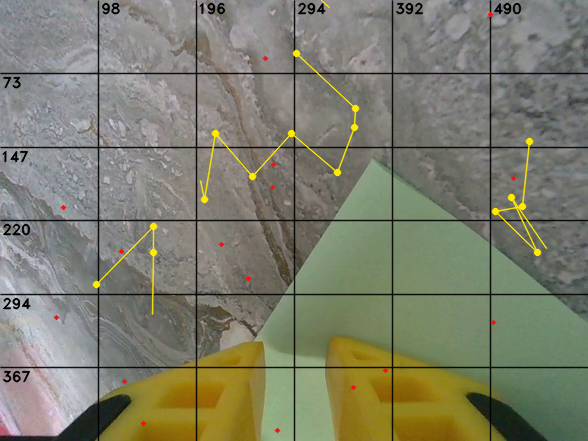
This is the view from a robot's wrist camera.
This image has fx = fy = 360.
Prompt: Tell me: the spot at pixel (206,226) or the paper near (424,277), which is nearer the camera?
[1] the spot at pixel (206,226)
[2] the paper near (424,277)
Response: 2

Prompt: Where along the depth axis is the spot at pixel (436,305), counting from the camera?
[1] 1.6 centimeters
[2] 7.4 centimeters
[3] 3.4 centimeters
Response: 2

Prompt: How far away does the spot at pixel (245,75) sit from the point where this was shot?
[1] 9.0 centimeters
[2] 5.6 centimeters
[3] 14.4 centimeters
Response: 1

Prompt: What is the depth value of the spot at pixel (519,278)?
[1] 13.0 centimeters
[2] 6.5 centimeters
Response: 2

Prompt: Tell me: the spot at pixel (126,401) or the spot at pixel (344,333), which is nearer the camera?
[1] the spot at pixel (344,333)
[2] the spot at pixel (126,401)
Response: 2

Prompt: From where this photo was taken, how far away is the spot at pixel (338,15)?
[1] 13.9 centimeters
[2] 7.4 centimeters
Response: 2

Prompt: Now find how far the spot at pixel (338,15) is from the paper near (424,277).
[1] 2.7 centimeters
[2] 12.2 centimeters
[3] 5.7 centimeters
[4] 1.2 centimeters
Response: 3

